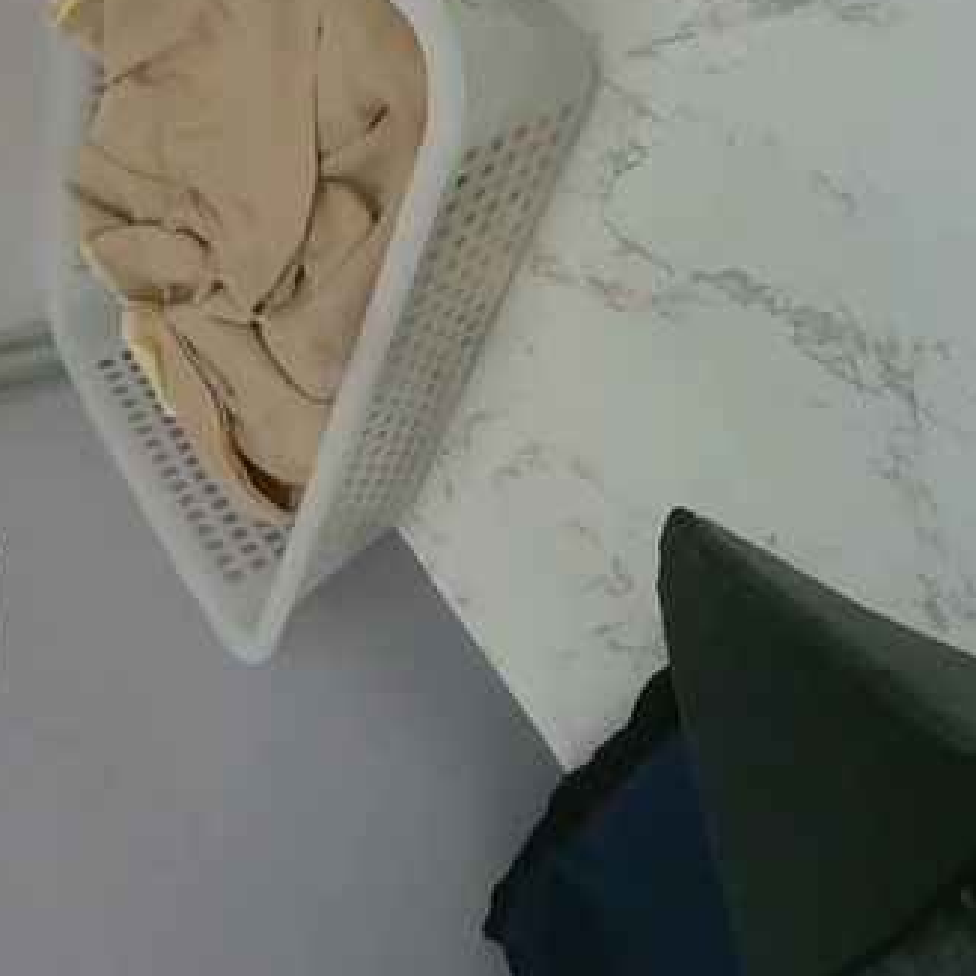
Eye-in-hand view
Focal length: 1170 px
To push the beige cloth located at (x=236, y=188) off the farther of the photo's left and right edges, which side of it do I poke, left or right? left
If something struck the beige cloth located at (x=236, y=188) on its left as seen in the photo, would the beige cloth located at (x=236, y=188) move toward the edge or the middle of the frame? the middle
